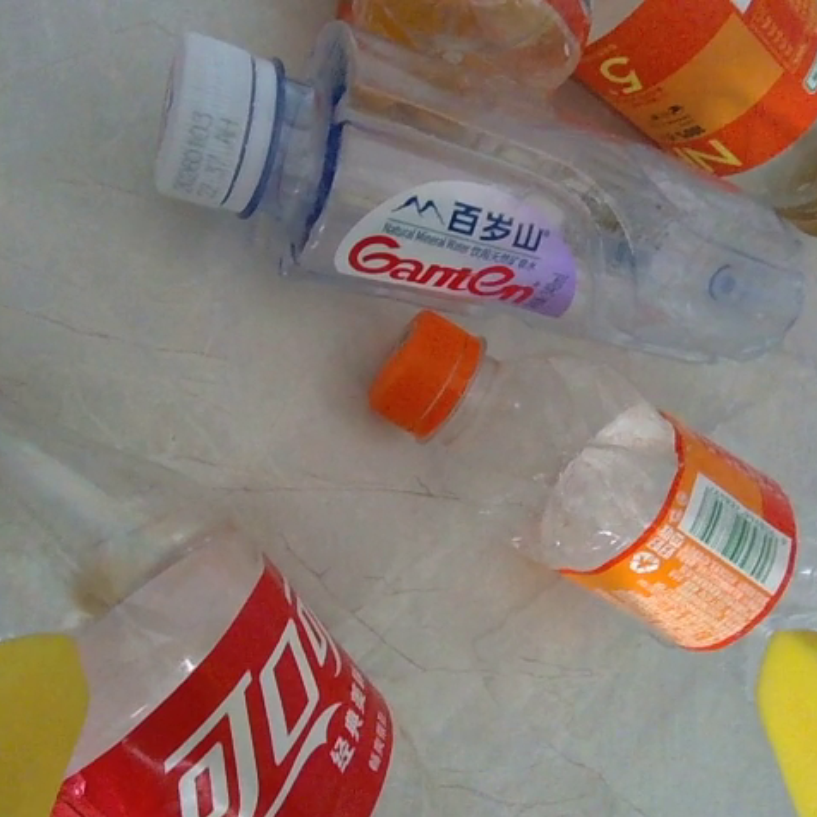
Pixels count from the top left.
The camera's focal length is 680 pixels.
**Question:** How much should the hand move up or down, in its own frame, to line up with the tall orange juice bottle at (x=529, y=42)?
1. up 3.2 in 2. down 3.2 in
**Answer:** 1.

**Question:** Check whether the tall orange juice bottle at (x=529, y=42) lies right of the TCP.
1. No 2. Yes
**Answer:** 2.

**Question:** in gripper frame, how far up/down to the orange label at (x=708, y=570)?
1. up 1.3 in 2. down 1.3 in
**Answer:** 2.

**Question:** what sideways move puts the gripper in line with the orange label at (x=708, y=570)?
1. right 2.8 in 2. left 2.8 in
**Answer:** 1.

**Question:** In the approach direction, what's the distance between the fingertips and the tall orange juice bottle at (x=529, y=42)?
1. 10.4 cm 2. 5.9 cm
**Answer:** 1.

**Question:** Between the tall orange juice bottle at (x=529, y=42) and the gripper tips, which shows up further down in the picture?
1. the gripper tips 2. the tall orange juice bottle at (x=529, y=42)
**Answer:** 1.

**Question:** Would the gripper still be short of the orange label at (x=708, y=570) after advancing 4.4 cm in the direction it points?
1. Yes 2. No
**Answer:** 1.

